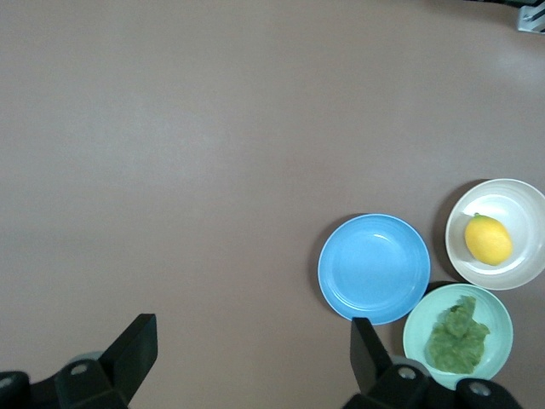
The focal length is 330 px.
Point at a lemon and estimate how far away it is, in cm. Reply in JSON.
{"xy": [489, 243], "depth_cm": 53.2}
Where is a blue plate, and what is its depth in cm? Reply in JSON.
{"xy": [373, 264], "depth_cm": 59.2}
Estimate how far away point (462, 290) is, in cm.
59.1
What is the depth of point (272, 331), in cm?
60.4
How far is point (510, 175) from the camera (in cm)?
58.9
